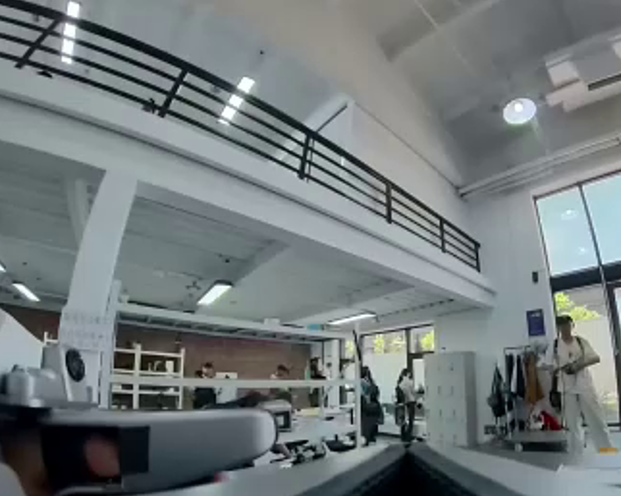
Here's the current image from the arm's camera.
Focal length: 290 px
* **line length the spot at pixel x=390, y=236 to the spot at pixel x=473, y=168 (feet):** 13.1
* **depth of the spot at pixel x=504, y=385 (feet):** 12.8
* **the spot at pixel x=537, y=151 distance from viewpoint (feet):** 15.1
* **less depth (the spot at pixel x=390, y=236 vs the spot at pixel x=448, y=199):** spot at pixel x=390, y=236
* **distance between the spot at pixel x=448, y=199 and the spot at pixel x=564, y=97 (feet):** 9.6
